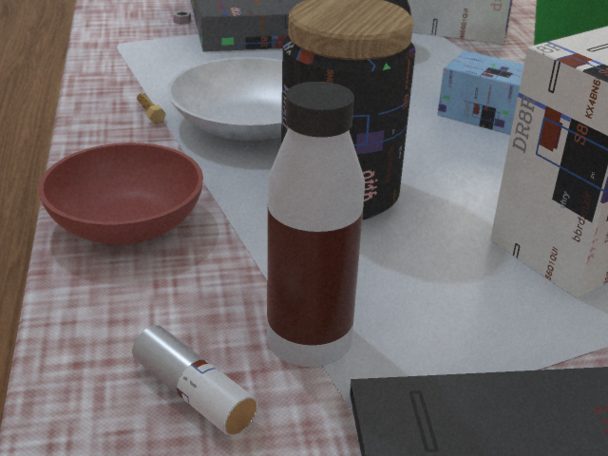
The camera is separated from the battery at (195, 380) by 375mm.
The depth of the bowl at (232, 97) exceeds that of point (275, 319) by 260mm.
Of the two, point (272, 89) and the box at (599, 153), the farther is point (272, 89).
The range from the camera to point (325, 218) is 361mm.
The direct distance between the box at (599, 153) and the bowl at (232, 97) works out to 335mm.
